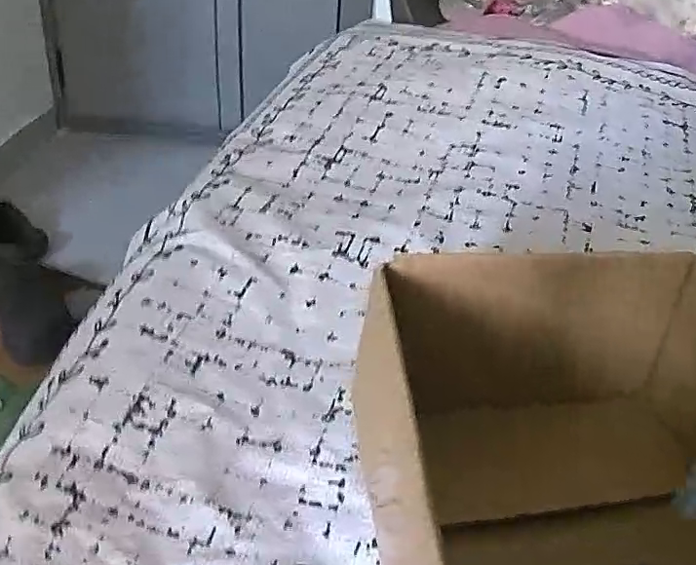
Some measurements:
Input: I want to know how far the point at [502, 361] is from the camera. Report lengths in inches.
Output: 13.2 inches
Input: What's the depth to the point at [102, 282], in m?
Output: 1.219 metres
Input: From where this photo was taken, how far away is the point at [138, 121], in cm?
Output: 161.1 centimetres
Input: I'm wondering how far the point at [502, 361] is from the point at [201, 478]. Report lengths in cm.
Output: 15.3 centimetres
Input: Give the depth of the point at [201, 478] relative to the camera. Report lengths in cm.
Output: 33.2 centimetres
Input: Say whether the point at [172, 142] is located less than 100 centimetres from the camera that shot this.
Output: no
